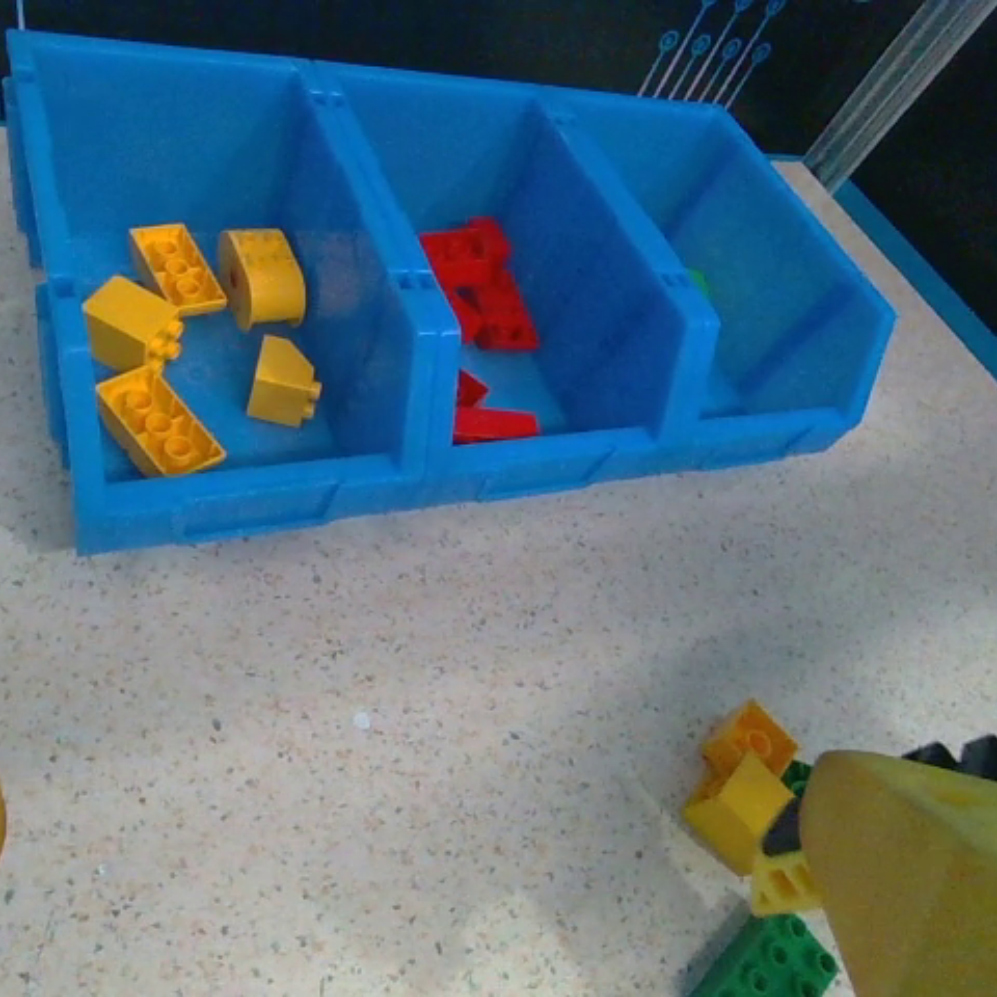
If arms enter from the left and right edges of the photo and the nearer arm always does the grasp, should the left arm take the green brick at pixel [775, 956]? no
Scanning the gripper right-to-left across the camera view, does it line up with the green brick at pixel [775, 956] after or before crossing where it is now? before
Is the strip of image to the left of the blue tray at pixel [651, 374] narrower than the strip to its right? no
